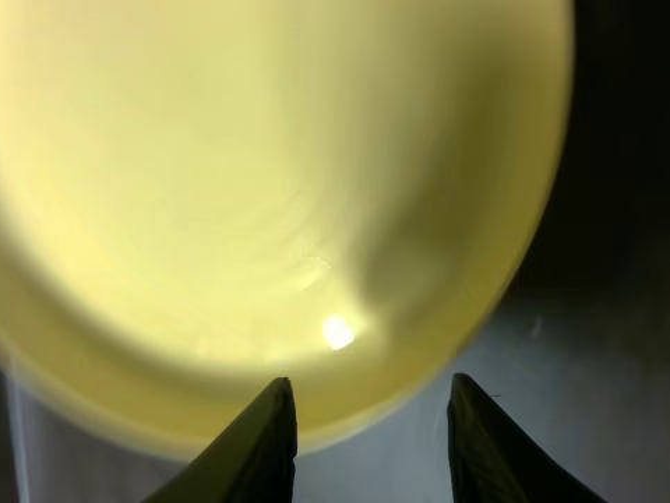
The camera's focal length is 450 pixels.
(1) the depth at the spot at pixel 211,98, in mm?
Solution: 123 mm
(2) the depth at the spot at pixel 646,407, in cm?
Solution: 10.8 cm
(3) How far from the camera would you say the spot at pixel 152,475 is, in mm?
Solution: 162 mm
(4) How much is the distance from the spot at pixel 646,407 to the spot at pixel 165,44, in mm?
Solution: 156 mm
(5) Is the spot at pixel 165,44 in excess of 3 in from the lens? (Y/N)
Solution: Y
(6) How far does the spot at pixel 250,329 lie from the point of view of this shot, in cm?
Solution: 13.4 cm
